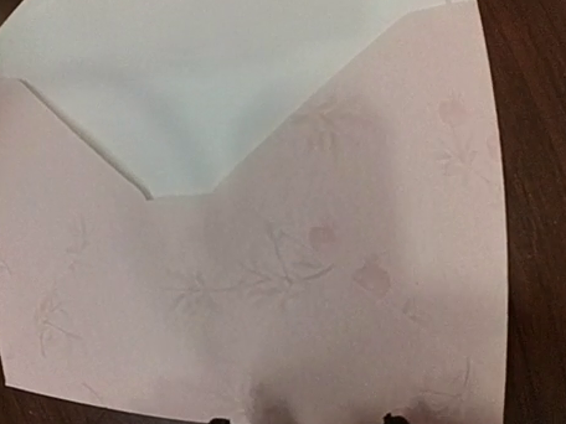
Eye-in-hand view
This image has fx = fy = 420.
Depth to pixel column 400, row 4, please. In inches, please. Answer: 3.9in.
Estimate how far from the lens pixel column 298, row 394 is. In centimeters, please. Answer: 10.4cm.
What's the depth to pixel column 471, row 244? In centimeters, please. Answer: 9.6cm.
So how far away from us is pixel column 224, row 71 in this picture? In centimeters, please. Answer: 10.8cm.
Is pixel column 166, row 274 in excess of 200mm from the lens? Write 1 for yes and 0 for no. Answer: 0
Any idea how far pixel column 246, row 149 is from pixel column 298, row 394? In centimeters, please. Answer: 6.6cm.
